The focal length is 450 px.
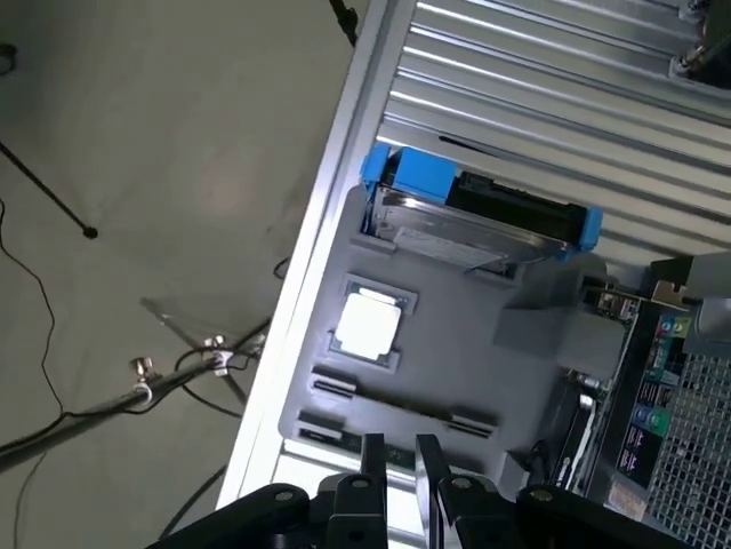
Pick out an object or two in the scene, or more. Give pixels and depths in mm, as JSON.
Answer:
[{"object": "grey tray", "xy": [537, 315], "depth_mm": 277}, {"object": "blue caddy", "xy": [480, 219], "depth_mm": 212}]

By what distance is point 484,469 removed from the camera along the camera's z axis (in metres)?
0.349

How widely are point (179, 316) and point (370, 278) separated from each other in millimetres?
1006

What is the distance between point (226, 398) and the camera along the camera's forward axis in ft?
3.942

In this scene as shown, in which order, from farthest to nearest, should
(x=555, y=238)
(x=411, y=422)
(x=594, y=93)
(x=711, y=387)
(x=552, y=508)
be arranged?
(x=594, y=93)
(x=411, y=422)
(x=711, y=387)
(x=555, y=238)
(x=552, y=508)

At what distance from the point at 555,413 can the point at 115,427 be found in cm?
124.4

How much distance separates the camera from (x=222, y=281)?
4.014 feet

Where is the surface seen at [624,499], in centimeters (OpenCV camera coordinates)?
(18.8, 15.9, 32.2)

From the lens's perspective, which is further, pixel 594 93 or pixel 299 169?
pixel 299 169

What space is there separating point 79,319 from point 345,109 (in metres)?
1.168

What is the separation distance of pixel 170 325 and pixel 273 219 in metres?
0.397

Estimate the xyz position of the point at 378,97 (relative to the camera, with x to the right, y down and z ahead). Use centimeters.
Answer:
(1.2, -15.1, 37.1)

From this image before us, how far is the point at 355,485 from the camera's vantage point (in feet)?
0.344

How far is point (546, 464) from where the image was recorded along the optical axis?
0.294m

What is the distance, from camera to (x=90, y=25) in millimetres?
1268

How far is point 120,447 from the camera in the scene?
1201 mm

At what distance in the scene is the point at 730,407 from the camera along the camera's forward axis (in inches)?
10.26

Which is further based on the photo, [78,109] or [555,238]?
[78,109]
